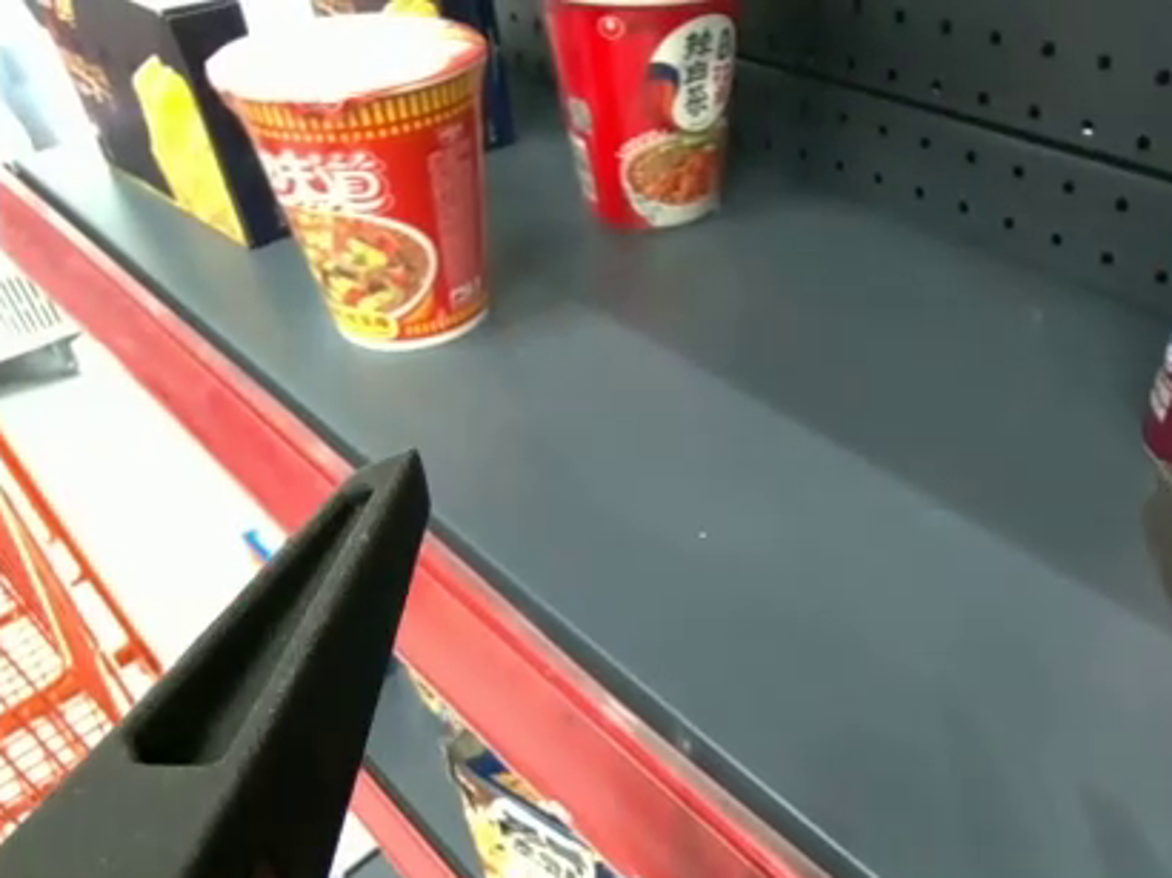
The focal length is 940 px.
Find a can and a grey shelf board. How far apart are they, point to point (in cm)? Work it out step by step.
Can: at (644, 52), depth ≈ 38.9 cm
Grey shelf board: at (770, 430), depth ≈ 33.5 cm
Offset across the image ≈ 17.0 cm
Depth offset = 38.9 - 33.5 = 5.4 cm
Straight-line distance = √(offset across the image² + depth offset²) = √(17.0² + 5.4²) = 17.8 cm
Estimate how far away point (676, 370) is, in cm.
36.5
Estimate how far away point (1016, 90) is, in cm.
39.5
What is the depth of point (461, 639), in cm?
29.5
